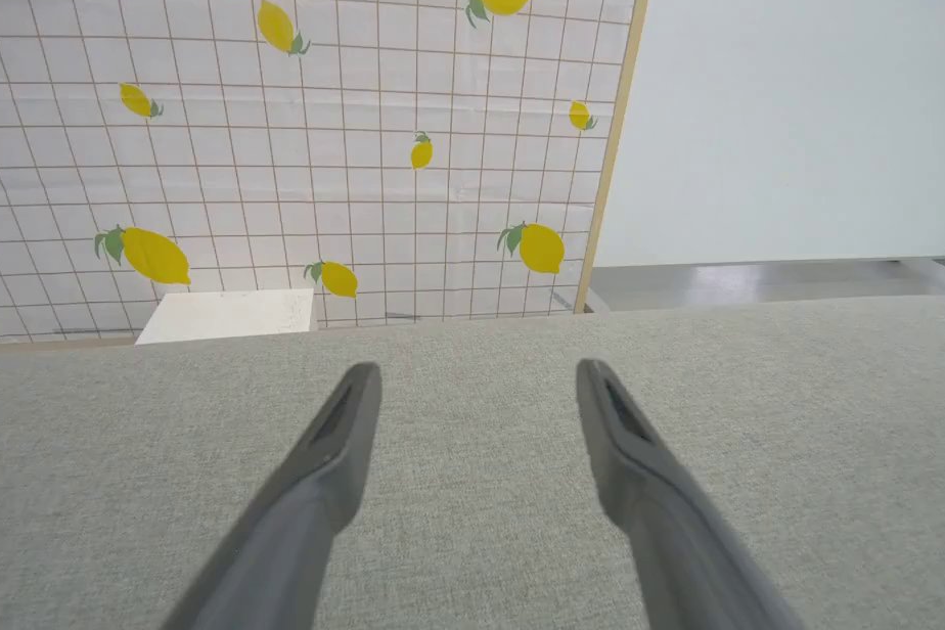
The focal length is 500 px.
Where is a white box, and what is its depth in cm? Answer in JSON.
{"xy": [231, 315], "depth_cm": 72.3}
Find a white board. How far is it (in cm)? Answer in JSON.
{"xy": [829, 126], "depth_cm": 102.0}
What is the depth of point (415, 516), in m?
0.183
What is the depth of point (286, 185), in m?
0.704
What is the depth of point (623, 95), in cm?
72.8
